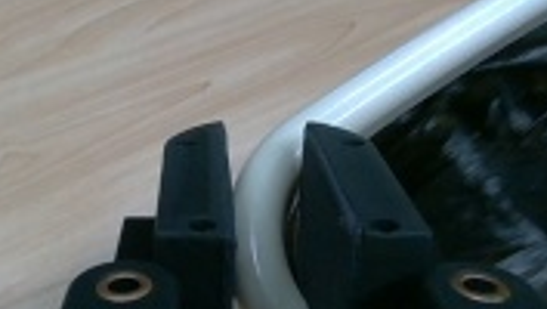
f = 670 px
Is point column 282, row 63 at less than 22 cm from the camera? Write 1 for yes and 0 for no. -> 0
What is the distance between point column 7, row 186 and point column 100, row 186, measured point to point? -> Approximately 3.9 cm
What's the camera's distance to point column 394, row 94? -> Approximately 11.7 cm
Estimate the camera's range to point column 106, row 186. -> Approximately 28.1 cm
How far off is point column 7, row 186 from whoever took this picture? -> Approximately 27.1 cm
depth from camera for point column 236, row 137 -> Approximately 31.2 cm
